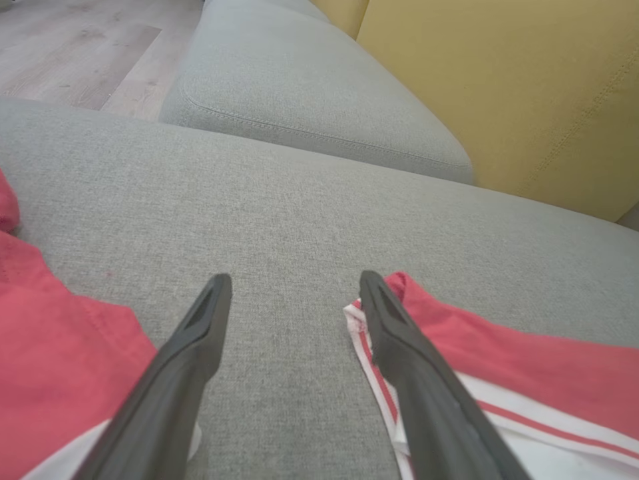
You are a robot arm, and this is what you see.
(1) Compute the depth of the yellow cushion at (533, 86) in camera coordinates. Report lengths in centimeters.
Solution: Looks like 59.7 centimeters.
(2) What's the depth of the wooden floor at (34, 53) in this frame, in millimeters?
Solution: Approximately 1151 millimeters.
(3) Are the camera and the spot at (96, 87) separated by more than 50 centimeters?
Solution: Yes.
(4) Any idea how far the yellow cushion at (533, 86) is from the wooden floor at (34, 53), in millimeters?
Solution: The distance is about 1632 millimeters.
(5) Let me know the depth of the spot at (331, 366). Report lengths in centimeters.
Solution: Close to 15.7 centimeters.
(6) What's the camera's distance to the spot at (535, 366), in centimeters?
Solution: 20.3 centimeters, roughly.
